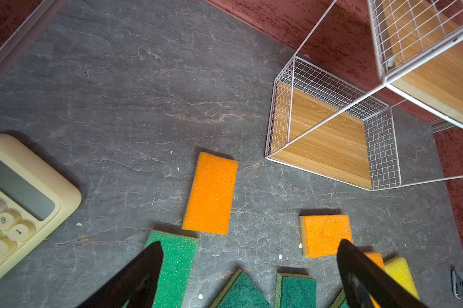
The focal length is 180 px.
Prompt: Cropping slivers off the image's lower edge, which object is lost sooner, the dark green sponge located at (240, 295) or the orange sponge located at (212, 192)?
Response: The dark green sponge.

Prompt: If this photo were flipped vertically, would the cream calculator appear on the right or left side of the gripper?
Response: Left.

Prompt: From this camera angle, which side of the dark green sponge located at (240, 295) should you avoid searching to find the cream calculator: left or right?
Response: Right.

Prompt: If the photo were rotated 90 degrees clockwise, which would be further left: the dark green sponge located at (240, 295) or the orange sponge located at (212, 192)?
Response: The dark green sponge.

